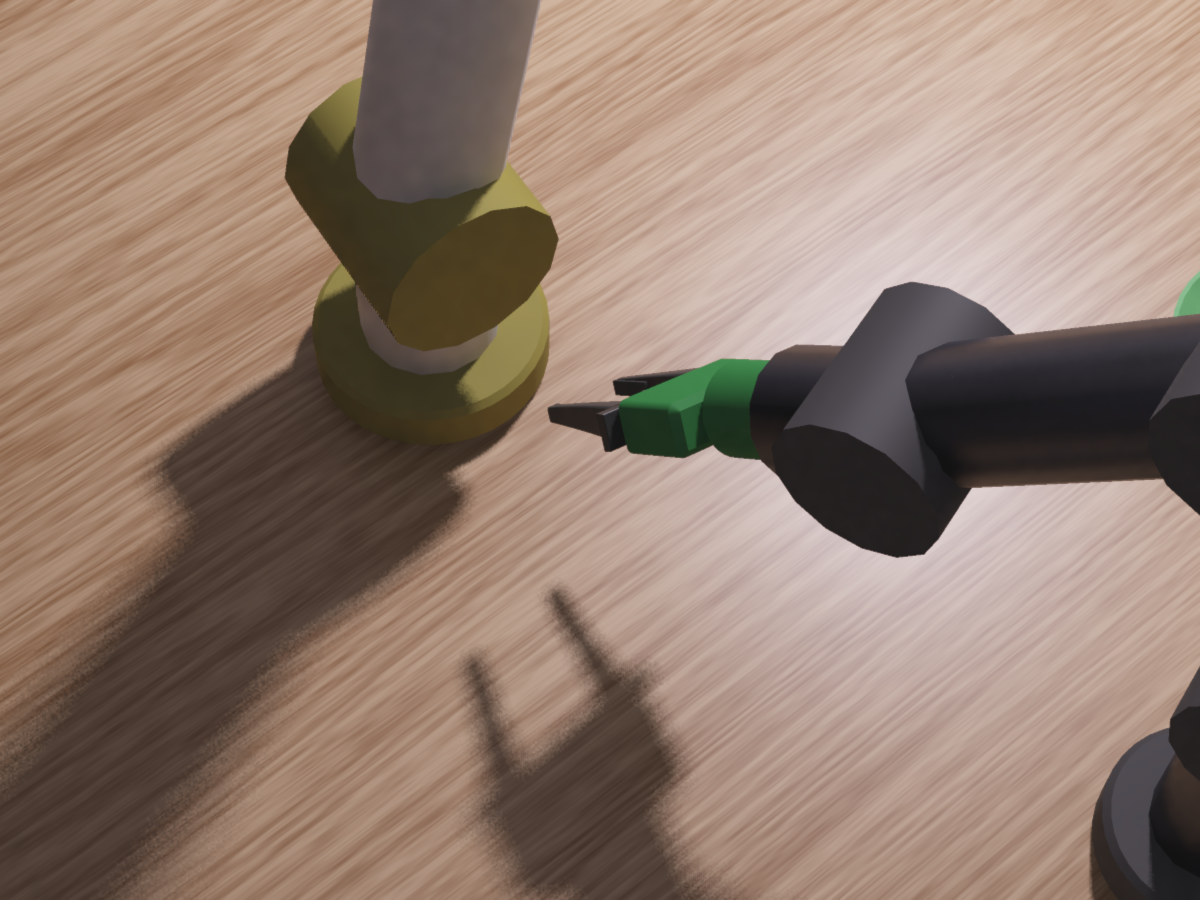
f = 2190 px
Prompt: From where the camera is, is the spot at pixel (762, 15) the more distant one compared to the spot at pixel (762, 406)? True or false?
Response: true

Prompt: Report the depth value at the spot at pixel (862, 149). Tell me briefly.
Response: Close to 4.7 ft.

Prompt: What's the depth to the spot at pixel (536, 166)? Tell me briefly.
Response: 4.7 ft.

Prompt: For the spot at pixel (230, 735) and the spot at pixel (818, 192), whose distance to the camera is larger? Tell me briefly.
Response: Probably the spot at pixel (818, 192).

